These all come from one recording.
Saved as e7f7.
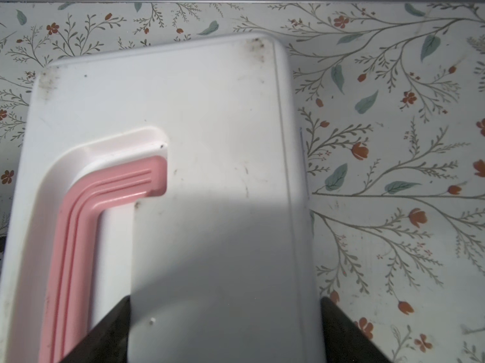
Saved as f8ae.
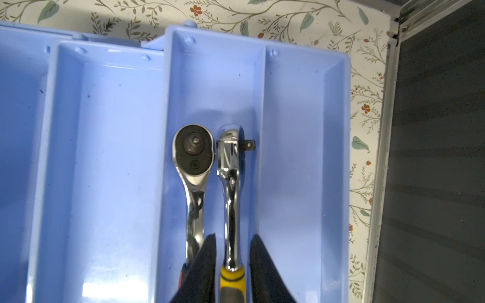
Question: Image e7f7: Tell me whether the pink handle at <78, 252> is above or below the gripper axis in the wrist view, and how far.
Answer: 1.8 cm up

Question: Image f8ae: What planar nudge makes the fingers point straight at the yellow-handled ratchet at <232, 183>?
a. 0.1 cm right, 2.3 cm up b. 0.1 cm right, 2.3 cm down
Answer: a

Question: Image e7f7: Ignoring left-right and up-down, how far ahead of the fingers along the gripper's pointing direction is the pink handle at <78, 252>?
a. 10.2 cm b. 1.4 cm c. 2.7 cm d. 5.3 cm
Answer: b

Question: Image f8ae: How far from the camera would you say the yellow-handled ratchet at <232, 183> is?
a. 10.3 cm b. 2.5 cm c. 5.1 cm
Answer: a

